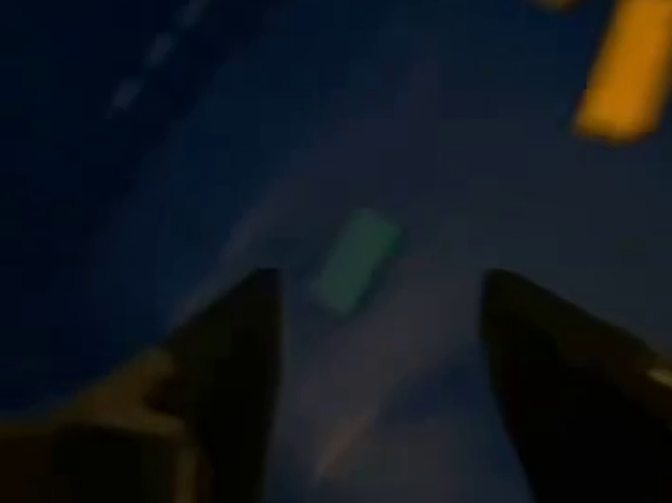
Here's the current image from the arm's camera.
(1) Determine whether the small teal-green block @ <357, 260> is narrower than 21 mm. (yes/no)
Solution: no
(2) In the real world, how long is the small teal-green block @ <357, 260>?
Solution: ~62 mm
